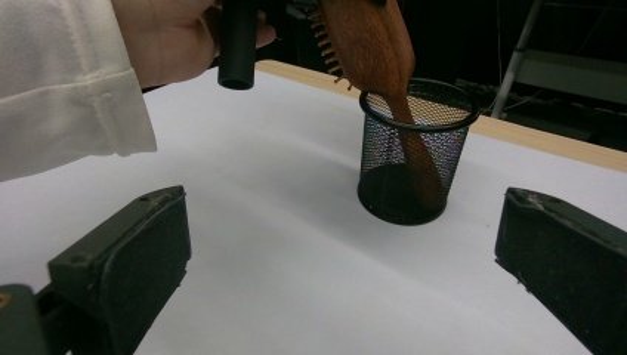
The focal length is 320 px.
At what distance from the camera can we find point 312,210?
29.5 centimetres

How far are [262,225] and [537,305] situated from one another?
0.696ft

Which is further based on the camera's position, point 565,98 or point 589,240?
point 565,98

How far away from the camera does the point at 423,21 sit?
1.491 m

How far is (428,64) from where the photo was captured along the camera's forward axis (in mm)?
1583

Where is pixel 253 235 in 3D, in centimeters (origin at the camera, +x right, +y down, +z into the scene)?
(-5.0, 5.0, 27.3)

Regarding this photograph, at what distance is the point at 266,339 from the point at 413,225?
0.491ft

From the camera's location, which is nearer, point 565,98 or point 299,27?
point 299,27

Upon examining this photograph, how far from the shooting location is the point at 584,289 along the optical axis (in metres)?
0.065

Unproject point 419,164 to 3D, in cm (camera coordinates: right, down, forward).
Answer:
(7.9, -0.9, 24.0)

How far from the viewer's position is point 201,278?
0.793 feet

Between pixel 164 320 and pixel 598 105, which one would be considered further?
pixel 598 105

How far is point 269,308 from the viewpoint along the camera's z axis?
22.2 cm

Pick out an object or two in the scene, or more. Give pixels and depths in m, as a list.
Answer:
- cup (417, 148): 0.229 m
- brush (370, 45): 0.242 m

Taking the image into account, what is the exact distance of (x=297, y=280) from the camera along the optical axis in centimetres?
23.9

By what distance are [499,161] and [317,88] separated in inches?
12.18

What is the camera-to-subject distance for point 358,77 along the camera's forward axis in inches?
9.99

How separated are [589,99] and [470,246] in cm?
196.0
